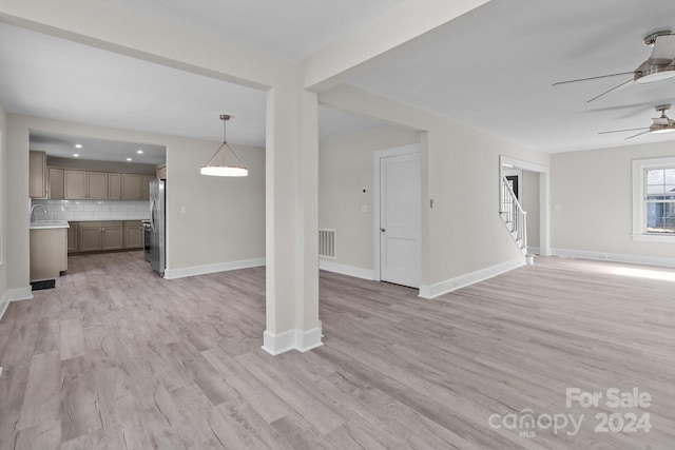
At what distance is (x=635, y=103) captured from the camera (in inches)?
155

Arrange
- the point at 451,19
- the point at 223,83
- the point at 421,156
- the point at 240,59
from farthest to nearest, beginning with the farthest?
1. the point at 421,156
2. the point at 223,83
3. the point at 240,59
4. the point at 451,19

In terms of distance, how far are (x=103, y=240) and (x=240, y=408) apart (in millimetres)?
8539

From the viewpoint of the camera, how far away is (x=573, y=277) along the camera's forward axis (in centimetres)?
551

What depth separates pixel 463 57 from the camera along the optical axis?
8.87ft

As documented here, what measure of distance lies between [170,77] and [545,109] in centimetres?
449

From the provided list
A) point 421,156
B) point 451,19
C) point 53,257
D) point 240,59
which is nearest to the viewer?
point 451,19

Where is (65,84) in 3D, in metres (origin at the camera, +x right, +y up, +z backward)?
(-2.76, 1.42, -3.22)

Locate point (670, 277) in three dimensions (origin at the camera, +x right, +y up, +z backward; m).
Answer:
(5.63, -0.89, -5.37)

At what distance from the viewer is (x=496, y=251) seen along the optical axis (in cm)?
579

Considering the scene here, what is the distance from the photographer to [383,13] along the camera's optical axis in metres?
2.10

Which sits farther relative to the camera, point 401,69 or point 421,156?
point 421,156

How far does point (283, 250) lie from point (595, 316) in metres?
3.56

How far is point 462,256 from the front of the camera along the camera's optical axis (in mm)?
4910

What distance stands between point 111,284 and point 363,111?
4837mm

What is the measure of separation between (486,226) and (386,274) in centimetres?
198

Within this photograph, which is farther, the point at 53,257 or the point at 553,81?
the point at 53,257

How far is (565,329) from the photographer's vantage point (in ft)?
10.6

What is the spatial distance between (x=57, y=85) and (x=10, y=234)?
230 centimetres

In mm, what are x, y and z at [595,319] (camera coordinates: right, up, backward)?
(2824, -1040, -3477)

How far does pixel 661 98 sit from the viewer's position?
3783mm

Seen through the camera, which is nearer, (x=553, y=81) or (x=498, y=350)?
(x=498, y=350)

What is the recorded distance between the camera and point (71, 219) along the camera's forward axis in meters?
8.13
